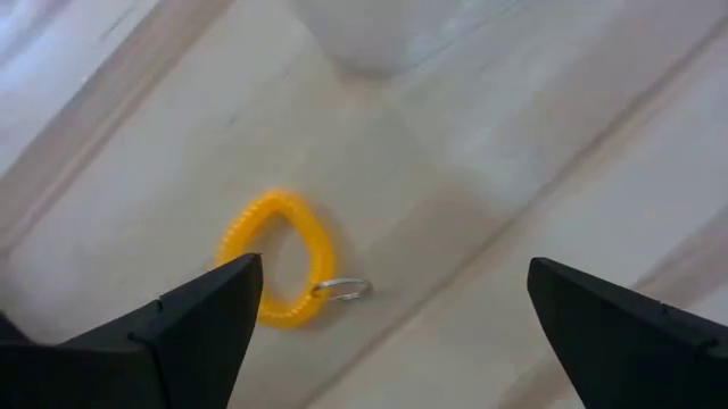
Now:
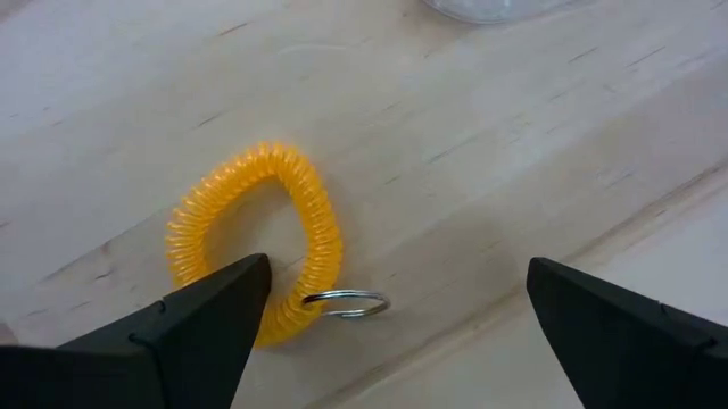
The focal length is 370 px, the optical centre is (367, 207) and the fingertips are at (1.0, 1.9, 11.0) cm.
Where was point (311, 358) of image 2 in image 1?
[328, 333]
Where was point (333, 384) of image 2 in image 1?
[349, 352]
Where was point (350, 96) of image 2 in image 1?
[317, 145]
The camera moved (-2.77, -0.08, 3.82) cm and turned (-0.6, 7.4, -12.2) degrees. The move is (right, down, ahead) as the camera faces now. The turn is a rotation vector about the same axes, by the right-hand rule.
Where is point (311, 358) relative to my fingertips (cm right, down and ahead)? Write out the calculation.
In image 1: (328, 333)
Lens distortion: small
Without the rotation = (328, 333) rotated by (0.6, -7.4, 12.2) degrees = (253, 316)
Disparity in x = 253 - 311 = -58 px
Pixels from centre = 253 - 367 = -114 px
Depth = (focal length * move right - pixels from centre * move ahead) / disparity = (370 * (-2.77) - (-114) * 3.82) / (-58) = (-1024.9 - (-435.48)) / (-58) = -589.42 / (-58) = 10.2 cm
Right of the camera = (x - centre x) * depth / focal length = (311 - 367) * 10.2 / 370 = -1.5 cm
Down from the camera = (y - centre y) * depth / focal length = (358 - 207) * 10.2 / 370 = 4.2 cm
From the fingertips = (right, down, depth) - fingertips = (-1.5, 4.2, 10.2) - (1.0, 1.9, 11.0) = (-2.5, 2.3, -0.8) cm
Is that point where the fingertips would close? no
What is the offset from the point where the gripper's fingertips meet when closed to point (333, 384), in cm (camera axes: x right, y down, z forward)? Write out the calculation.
In image 1: (349, 352)
Lens distortion: small
Without the rotation = (349, 352) rotated by (0.6, -7.4, 12.2) degrees = (270, 338)
Disparity in x = 270 - 333 = -63 px
Pixels from centre = 270 - 367 = -97 px
Depth = (focal length * move right - pixels from centre * move ahead) / disparity = (370 * (-2.77) - (-97) * 3.82) / (-63) = (-1024.9 - (-370.54)) / (-63) = -654.36 / (-63) = 10.4 cm
Right of the camera = (x - centre x) * depth / focal length = (333 - 367) * 10.4 / 370 = -1.0 cm
Down from the camera = (y - centre y) * depth / focal length = (384 - 207) * 10.4 / 370 = 5.0 cm
From the fingertips = (right, down, depth) - fingertips = (-1.0, 5.0, 10.4) - (1.0, 1.9, 11.0) = (-2.0, 3.1, -0.6) cm
Is that point where the fingertips would close? no
